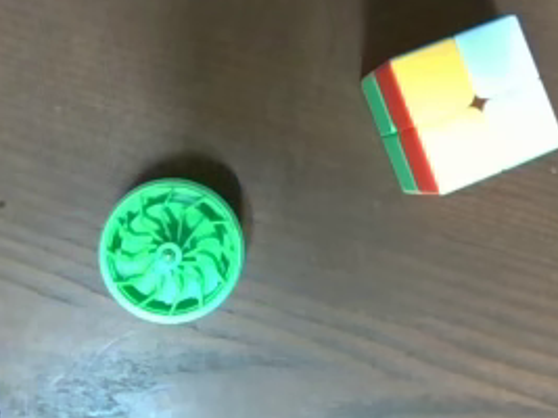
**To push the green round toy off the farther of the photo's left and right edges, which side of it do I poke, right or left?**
left

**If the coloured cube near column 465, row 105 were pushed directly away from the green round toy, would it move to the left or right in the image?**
right

